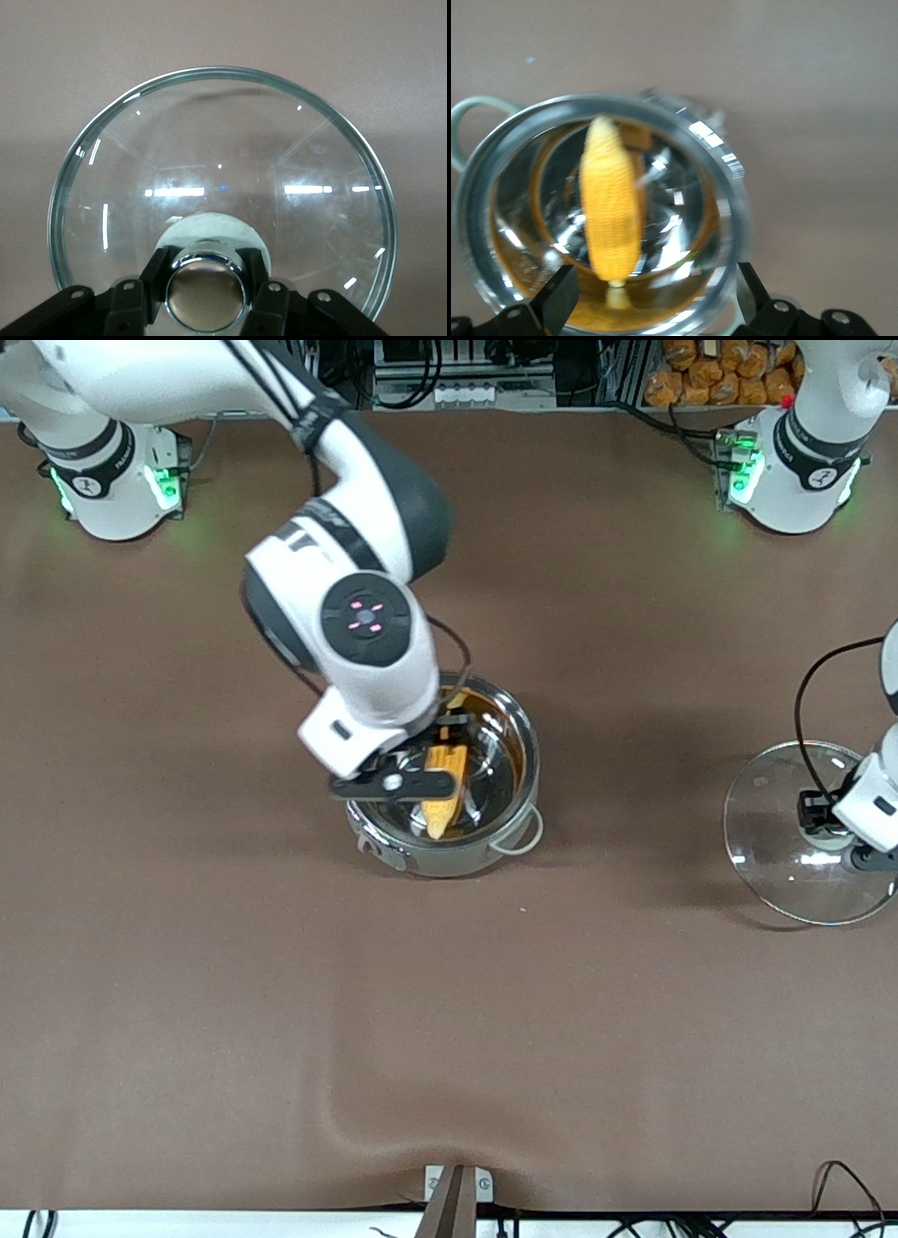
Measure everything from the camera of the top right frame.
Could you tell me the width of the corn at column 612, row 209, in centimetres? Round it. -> The corn at column 612, row 209 measures 5 cm across.
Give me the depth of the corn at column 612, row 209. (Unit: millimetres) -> From where the picture was taken, the corn at column 612, row 209 is about 241 mm away.
